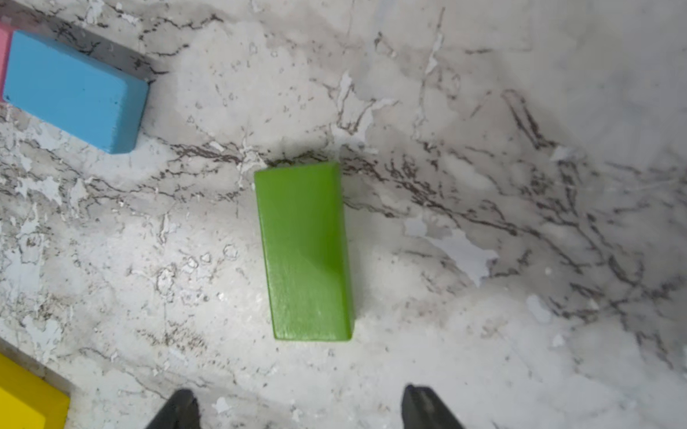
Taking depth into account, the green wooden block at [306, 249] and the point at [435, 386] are 2.8 inches apart.
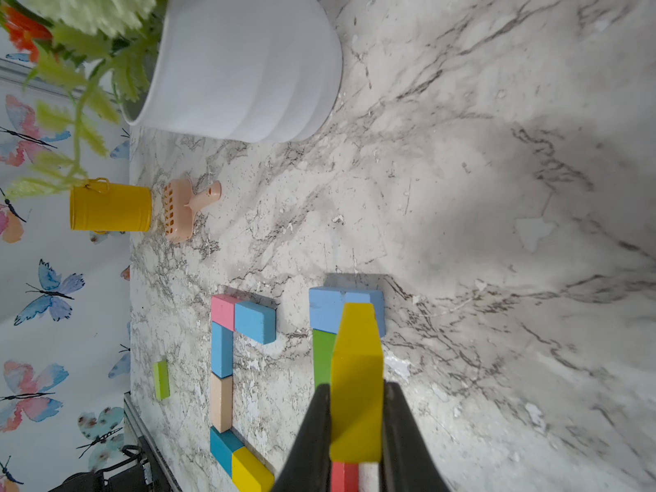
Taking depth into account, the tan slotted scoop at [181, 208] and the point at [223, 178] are 4.3 inches apart.
